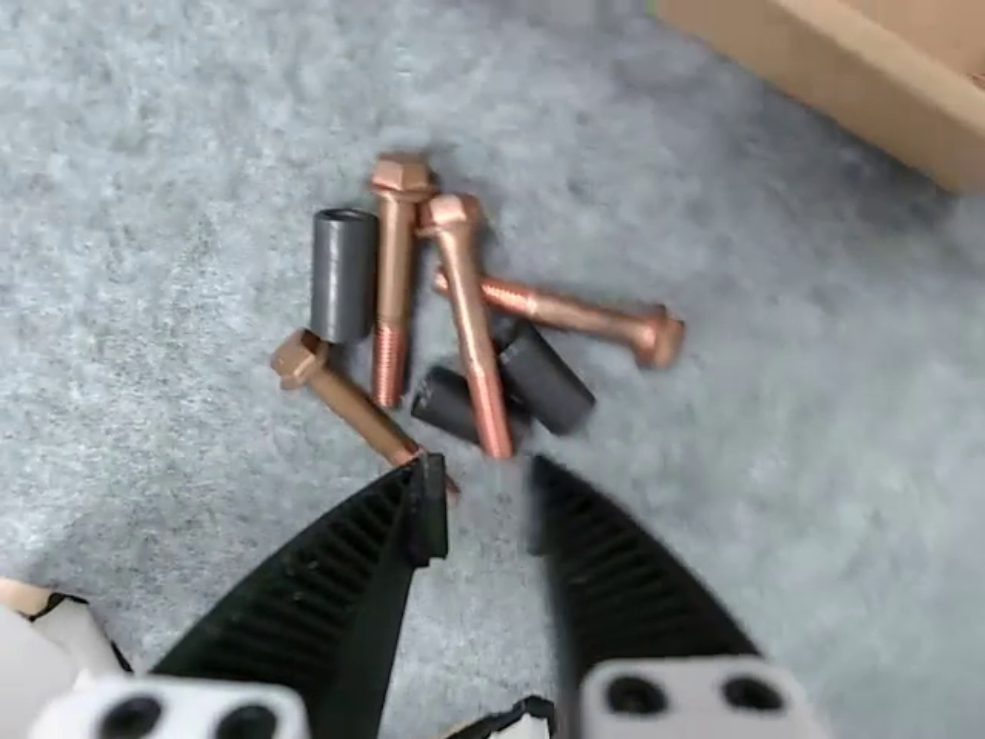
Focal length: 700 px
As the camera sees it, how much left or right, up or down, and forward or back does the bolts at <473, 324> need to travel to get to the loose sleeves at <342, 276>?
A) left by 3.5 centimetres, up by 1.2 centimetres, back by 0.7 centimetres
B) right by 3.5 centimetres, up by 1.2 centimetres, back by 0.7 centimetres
A
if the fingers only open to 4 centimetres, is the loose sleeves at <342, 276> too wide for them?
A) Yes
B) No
B
